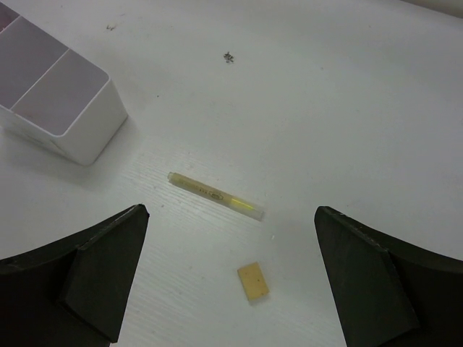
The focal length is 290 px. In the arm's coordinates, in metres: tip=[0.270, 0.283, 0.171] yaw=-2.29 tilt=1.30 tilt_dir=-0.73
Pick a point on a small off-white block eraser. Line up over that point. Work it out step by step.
Small off-white block eraser: at (251, 276)
Spot straight below the gripper: (228, 260)
Offset right in the image: about 0.023 m
Offset up in the image: about -0.017 m
Image right, in the arm's axes = (cos(yaw), sin(yaw)) = (cos(-2.29), sin(-2.29)) = (-0.659, -0.752)
Image up, in the arm's axes = (-sin(yaw), cos(yaw)) = (0.752, -0.659)
Move = offset right * image right + offset up * image up = 0.023 * (-0.659, -0.752) + (-0.017) * (0.752, -0.659) = (-0.028, -0.006) m
New position = tip + move = (0.270, 0.283) + (-0.028, -0.006) = (0.242, 0.277) m
Length of the move = sqrt((-0.028)^2 + (-0.006)^2) = 0.029 m
Already lined up (within 0.02 m)? 0.029 >= 0.02, so no
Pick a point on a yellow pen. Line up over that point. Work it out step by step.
Yellow pen: at (248, 209)
Spot straight below the gripper: (228, 260)
Offset right in the image: about 0.023 m
Offset up in the image: about 0.056 m
Image right, in the arm's axes = (cos(yaw), sin(yaw)) = (cos(-2.29), sin(-2.29)) = (-0.659, -0.752)
Image up, in the arm's axes = (-sin(yaw), cos(yaw)) = (0.752, -0.659)
Move = offset right * image right + offset up * image up = 0.023 * (-0.659, -0.752) + 0.056 * (0.752, -0.659) = (0.027, -0.054) m
New position = tip + move = (0.270, 0.283) + (0.027, -0.054) = (0.297, 0.229) m
Length of the move = sqrt(0.027^2 + (-0.054)^2) = 0.060 m
Already lined up (within 0.02 m)? 0.060 >= 0.02, so no
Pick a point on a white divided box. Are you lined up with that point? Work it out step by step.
White divided box: at (60, 101)
Spot straight below the gripper: (228, 260)
Offset right in the image: about -0.190 m
Offset up in the image: about 0.164 m
Image right, in the arm's axes = (cos(yaw), sin(yaw)) = (cos(-2.29), sin(-2.29)) = (-0.659, -0.752)
Image up, in the arm's axes = (-sin(yaw), cos(yaw)) = (0.752, -0.659)
Move = offset right * image right + offset up * image up = -0.190 * (-0.659, -0.752) + 0.164 * (0.752, -0.659) = (0.249, 0.035) m
New position = tip + move = (0.270, 0.283) + (0.249, 0.035) = (0.519, 0.318) m
Length of the move = sqrt(0.249^2 + 0.035^2) = 0.251 m
Lined up (within 0.02 m)? 0.251 >= 0.02, so no
